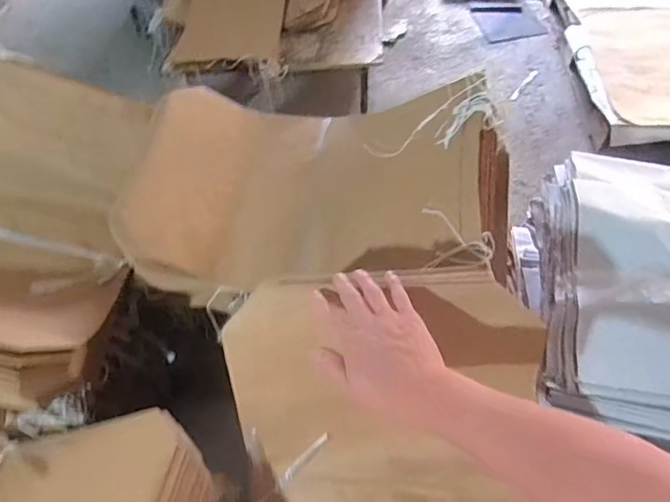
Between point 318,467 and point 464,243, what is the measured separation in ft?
1.201

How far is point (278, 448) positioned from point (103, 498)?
21.1 centimetres

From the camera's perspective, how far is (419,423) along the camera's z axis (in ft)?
1.400

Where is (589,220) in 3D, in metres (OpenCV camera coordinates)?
(0.420, -0.051, 0.841)

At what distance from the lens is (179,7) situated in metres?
1.867

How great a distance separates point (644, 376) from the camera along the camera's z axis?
772 millimetres

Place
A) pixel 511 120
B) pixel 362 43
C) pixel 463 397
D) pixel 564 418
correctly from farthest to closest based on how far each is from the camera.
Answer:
1. pixel 511 120
2. pixel 362 43
3. pixel 463 397
4. pixel 564 418

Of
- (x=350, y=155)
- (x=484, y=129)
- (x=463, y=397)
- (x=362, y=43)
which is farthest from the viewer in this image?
(x=362, y=43)

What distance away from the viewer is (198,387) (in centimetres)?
125.8

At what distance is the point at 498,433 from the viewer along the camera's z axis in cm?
38.0

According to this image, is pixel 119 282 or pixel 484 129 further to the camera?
pixel 119 282

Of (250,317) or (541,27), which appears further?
(541,27)

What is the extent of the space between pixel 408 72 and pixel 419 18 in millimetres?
468

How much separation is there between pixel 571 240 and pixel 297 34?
4.747ft

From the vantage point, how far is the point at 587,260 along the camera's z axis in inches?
32.30

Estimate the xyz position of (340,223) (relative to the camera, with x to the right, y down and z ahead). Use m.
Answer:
(0.009, -0.047, 0.883)

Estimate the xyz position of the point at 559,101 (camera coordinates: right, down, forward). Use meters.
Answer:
(0.967, -0.642, 2.189)

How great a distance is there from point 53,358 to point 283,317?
1.159ft

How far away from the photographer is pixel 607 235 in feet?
2.704

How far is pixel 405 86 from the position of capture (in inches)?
90.28

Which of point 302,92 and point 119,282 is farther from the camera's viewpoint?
point 302,92

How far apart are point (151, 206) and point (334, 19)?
4.677 feet

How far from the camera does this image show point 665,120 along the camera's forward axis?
1.957 metres
